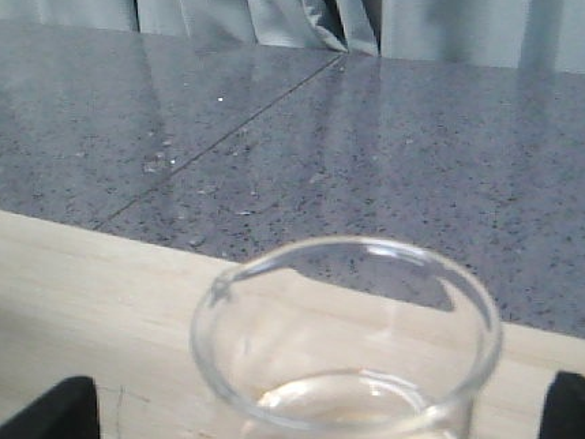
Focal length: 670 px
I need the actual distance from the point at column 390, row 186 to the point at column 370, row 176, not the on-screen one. 1.6 centimetres
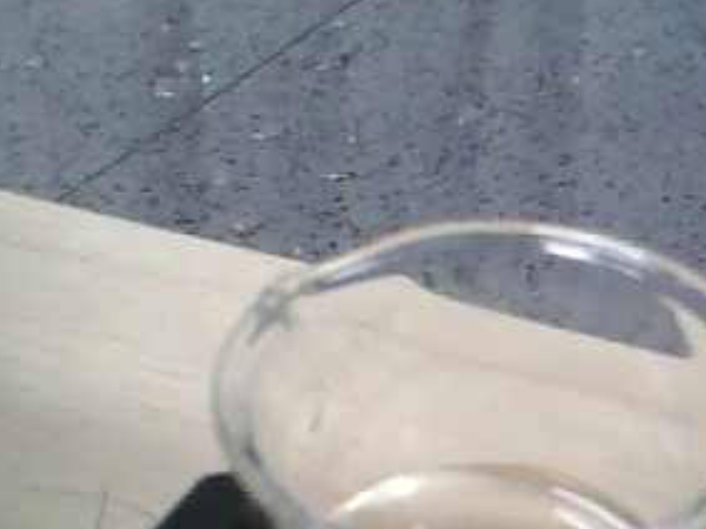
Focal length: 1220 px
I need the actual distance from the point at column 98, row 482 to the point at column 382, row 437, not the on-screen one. 6.7 centimetres
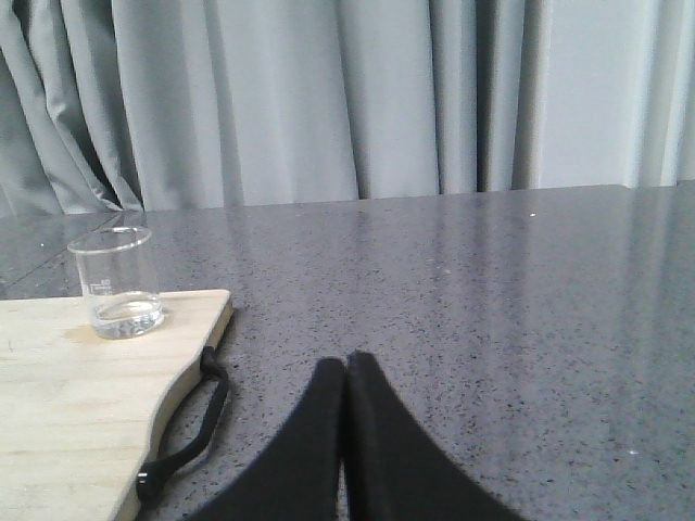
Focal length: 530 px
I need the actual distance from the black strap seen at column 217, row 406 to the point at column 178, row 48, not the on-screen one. 54.5 centimetres
